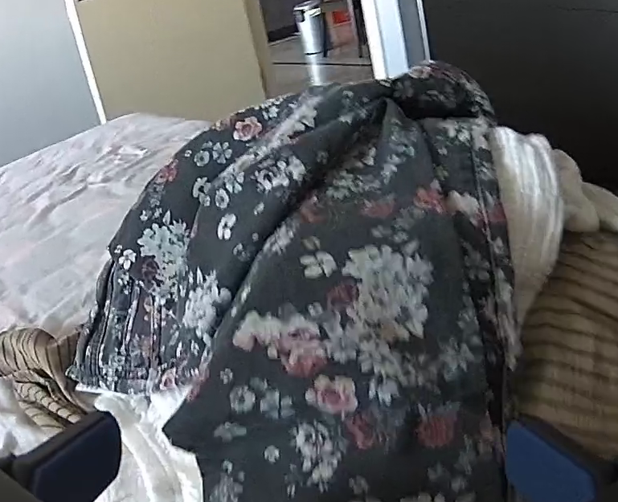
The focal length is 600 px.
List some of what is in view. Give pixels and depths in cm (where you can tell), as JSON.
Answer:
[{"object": "white garment", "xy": [158, 458]}, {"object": "dark floral garment", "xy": [326, 297], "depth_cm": 30.9}]

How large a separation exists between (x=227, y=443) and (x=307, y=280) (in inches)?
3.83

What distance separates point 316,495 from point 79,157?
1.148 meters

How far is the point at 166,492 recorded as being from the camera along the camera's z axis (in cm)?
35.3

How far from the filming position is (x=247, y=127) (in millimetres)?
487

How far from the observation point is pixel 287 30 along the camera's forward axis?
185.88 inches

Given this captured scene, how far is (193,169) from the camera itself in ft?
1.602

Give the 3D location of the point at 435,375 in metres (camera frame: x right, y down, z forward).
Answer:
(0.061, 0.059, 0.280)

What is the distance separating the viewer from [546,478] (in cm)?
10.0

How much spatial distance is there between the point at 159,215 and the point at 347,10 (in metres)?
4.124

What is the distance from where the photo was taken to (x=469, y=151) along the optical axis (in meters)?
0.357

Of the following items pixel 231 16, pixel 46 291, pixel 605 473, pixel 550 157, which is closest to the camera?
pixel 605 473

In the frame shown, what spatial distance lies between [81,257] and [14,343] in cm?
22.7

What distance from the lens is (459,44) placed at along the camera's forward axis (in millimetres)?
1761

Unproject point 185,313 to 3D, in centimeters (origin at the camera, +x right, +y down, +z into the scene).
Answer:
(-7.9, 4.0, 37.6)

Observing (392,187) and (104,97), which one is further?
(104,97)

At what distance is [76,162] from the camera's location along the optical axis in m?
1.197

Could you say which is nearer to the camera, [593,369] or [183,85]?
[593,369]
